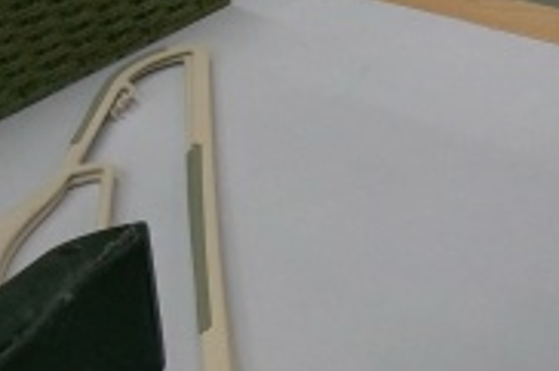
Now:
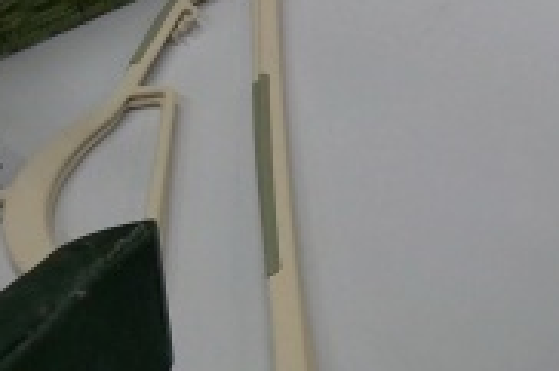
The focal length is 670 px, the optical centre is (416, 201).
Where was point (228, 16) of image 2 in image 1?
[163, 91]
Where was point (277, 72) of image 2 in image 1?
[209, 140]
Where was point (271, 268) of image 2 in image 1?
[204, 324]
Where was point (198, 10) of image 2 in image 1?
[134, 87]
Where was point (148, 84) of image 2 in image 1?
[89, 161]
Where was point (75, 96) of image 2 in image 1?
[19, 178]
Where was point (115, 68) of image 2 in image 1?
[56, 149]
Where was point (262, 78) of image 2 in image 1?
[195, 147]
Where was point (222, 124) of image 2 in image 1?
[158, 194]
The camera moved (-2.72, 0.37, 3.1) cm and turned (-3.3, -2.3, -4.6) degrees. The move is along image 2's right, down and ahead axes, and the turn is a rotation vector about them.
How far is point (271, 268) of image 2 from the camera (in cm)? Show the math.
Same point in image 1: (204, 324)
Lens distortion: small
With the camera's turn undone = (204, 324) rotated by (3.3, 2.3, 4.6) degrees = (227, 267)
Shift in x = 227 − 271 = -44 px
Pixels from centre = 227 − 416 = -189 px
Depth = (focal length × move right − pixels from centre × move ahead) / shift = (670 × (-2.72) − (-189) × 3.1) / (-44) = (-1822.4 − (-585.9)) / (-44) = -1236.5 / (-44) = 28.1 cm
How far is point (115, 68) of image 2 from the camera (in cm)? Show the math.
Same point in image 1: (56, 149)
Lens distortion: small
With the camera's turn undone = (56, 149) rotated by (3.3, 2.3, 4.6) degrees = (94, 84)
Shift in x = 94 − 115 = -21 px
Pixels from centre = 94 − 416 = -322 px
Depth = (focal length × move right − pixels from centre × move ahead) / shift = (670 × (-2.72) − (-322) × 3.1) / (-21) = (-1822.4 − (-998.2)) / (-21) = -824.2 / (-21) = 39.2 cm
